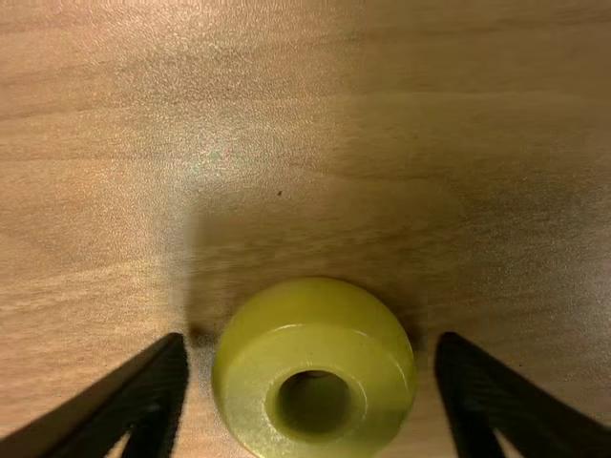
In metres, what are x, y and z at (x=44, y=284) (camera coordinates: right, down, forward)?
(-0.069, 0.015, 0.096)

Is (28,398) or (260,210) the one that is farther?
(28,398)

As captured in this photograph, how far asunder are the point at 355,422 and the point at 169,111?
8.1 cm

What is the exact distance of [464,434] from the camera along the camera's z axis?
0.246 feet

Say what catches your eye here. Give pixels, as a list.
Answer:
- yellow ring (368, 356)

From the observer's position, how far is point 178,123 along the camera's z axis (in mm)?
82

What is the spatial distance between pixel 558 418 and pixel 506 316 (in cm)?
4.2

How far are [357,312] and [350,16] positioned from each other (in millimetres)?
60

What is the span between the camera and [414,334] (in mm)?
99

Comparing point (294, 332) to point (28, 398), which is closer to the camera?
point (294, 332)

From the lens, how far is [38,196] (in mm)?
88

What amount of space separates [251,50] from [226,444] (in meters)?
0.110

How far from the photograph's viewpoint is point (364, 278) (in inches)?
3.69

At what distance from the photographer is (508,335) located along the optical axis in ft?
0.324

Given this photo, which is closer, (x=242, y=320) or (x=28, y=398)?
(x=242, y=320)

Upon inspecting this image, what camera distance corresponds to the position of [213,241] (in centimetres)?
9.1

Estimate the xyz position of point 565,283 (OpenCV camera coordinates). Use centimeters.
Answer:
(6.5, 1.4, 9.3)

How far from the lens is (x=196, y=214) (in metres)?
0.089
